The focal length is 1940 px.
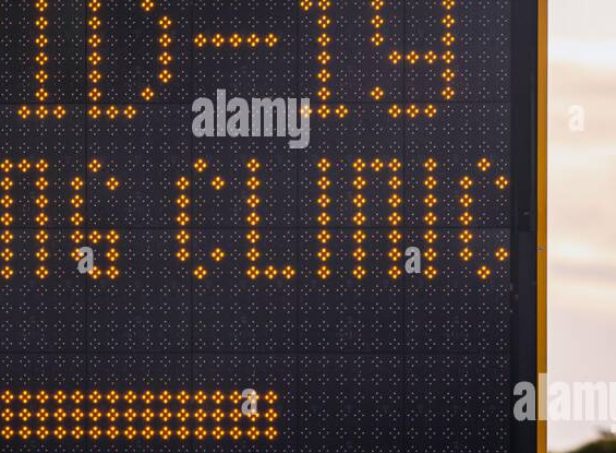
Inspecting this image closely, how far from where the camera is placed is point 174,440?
828cm

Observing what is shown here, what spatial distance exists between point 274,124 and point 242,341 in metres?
0.93

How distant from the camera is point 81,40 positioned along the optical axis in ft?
27.3

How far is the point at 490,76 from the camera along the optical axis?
27.3 feet

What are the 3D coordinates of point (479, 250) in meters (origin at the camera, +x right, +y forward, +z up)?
(0.73, 8.31, -0.10)

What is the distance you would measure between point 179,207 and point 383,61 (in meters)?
1.08

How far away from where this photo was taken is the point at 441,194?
8.31 meters

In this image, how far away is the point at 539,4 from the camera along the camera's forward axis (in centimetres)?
834

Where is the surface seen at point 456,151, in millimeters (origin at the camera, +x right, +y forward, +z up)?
(635, 8313, 322)

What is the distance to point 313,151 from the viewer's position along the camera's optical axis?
831 centimetres

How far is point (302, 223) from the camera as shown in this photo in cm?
830

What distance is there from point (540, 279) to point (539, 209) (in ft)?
0.99

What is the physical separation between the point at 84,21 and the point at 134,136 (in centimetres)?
55

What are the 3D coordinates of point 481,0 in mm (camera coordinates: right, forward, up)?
(746, 8337, 971)

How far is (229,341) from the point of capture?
830 cm

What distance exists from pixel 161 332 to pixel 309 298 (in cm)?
65

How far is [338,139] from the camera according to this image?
8.31m

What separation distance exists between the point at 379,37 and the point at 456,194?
752 millimetres
